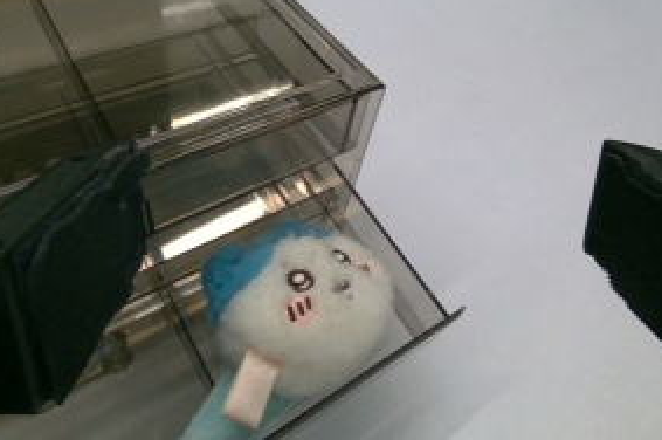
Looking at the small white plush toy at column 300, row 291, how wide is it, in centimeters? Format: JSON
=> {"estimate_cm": 5.6}
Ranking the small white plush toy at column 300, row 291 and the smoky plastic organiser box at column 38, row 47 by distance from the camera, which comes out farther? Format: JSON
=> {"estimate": "smoky plastic organiser box"}
